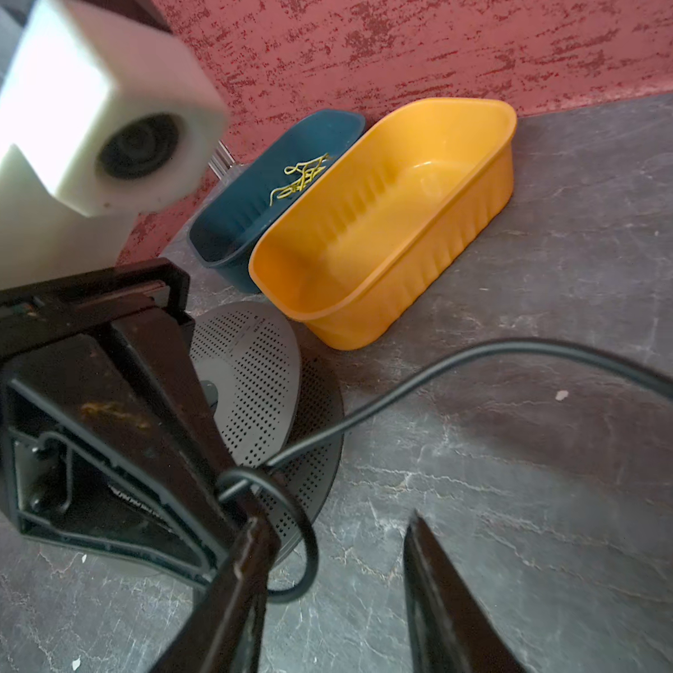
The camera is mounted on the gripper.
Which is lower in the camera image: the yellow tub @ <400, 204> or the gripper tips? The gripper tips
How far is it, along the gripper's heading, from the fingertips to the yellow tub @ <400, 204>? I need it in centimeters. 35.8 centimeters
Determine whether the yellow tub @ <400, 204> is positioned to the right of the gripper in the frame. Yes
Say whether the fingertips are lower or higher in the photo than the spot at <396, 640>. Higher
